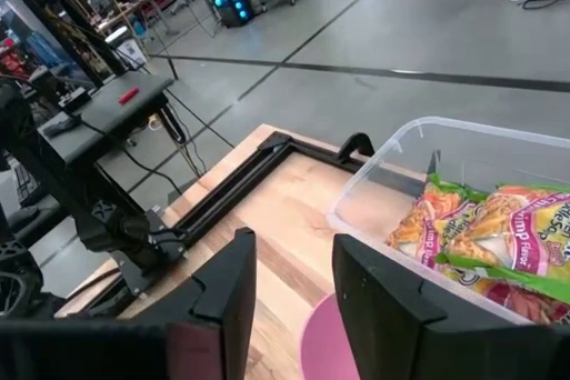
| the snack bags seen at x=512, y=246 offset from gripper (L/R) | Right by 0.198 m. |
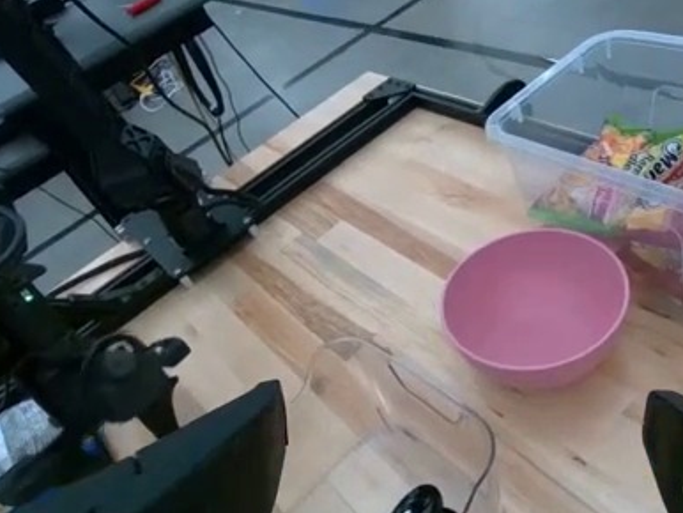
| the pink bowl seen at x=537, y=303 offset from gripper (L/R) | Right by 0.098 m. |
